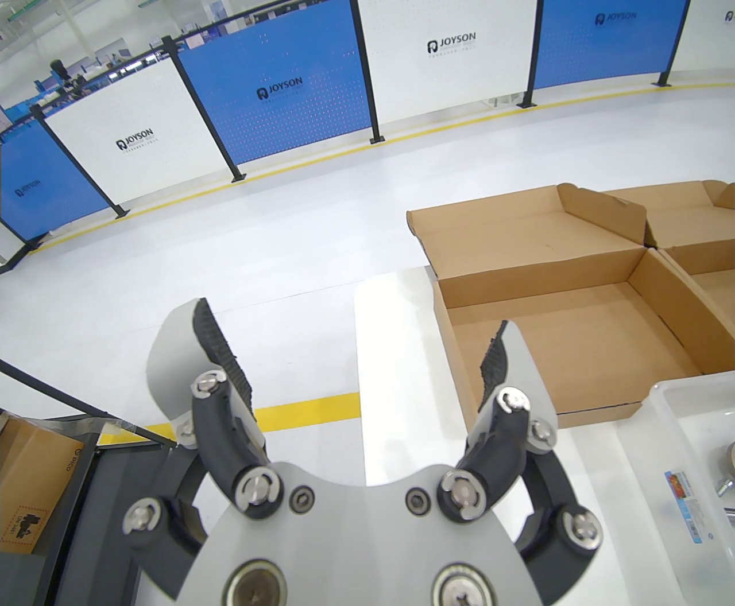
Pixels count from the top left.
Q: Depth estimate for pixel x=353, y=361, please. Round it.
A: 1.2 metres
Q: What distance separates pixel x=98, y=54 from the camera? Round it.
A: 3.4 metres
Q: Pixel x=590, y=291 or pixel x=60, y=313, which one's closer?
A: Pixel x=590, y=291
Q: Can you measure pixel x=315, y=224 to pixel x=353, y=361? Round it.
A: 1.1 metres
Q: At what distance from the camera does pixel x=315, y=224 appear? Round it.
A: 1.9 metres
